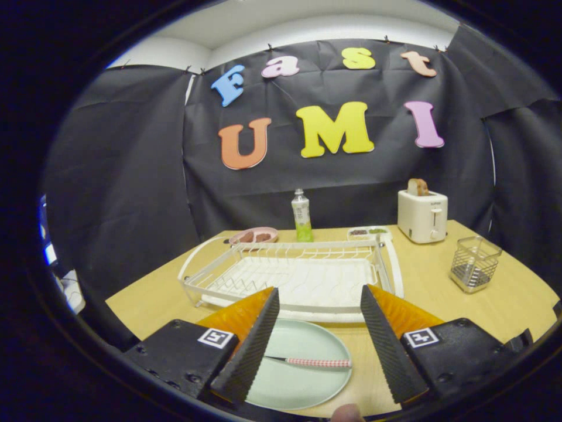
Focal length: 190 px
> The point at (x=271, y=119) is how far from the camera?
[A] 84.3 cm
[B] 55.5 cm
[A]
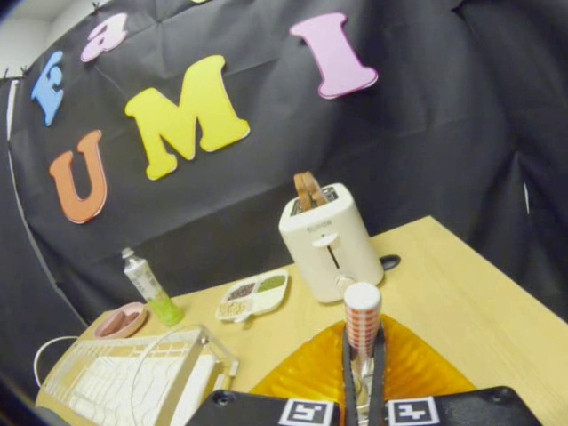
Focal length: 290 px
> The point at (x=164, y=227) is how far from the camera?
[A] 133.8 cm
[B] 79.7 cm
[B]
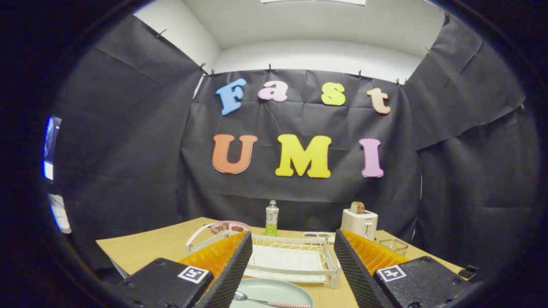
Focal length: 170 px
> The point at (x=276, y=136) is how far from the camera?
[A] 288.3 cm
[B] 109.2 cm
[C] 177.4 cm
[B]
